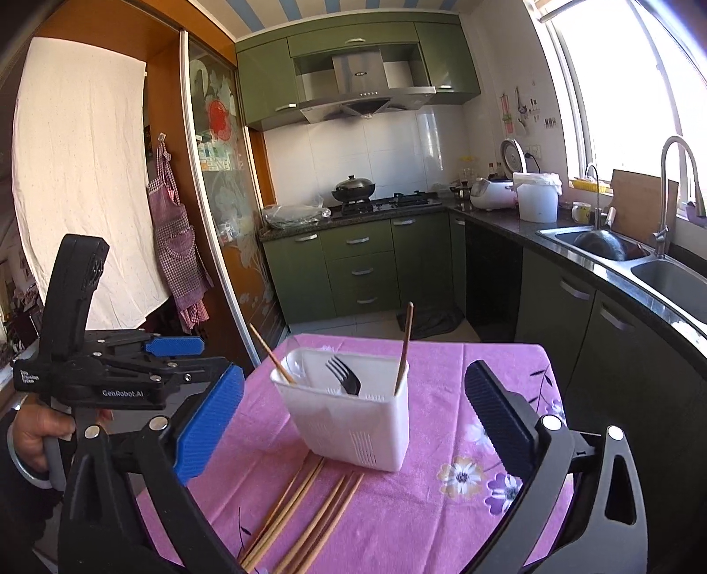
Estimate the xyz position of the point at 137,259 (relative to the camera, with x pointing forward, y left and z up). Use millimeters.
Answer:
(978, 1001, 148)

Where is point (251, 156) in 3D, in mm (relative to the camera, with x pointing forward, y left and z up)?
(1743, 741, 1004)

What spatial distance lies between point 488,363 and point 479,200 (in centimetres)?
115.3

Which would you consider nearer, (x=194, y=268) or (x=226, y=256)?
(x=194, y=268)

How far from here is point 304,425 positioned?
0.300 meters

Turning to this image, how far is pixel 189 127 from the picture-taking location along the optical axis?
94.6 cm

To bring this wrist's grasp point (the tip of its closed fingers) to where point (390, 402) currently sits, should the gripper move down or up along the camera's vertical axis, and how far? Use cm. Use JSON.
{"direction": "down", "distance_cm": 6.2}

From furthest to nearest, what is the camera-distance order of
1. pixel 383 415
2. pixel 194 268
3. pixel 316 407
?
pixel 194 268, pixel 316 407, pixel 383 415

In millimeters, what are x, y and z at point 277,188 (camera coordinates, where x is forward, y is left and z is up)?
(2136, 627, 875)

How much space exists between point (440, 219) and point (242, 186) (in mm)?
1340

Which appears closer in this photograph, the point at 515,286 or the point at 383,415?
the point at 383,415

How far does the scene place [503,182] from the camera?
1.211m

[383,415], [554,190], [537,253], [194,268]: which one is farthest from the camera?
[194,268]

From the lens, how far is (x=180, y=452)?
0.205 feet

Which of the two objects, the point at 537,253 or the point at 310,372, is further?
the point at 537,253

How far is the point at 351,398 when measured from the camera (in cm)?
23.7

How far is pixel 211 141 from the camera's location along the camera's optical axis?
47.76 inches

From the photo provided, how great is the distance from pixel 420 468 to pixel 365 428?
0.123 m

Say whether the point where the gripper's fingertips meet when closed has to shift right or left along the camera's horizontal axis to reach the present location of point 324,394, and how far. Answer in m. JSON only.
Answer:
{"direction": "left", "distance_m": 0.026}

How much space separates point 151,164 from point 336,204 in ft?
4.823

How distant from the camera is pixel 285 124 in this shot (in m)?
1.857

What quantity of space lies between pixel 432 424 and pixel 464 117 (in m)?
2.419

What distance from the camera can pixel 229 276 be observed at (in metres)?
1.340

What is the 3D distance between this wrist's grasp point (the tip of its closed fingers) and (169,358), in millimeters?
136

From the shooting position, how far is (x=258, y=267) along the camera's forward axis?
5.703ft

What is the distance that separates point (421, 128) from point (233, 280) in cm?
187.2

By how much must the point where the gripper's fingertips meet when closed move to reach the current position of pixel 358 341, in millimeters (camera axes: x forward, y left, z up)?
(466, -15, -73)
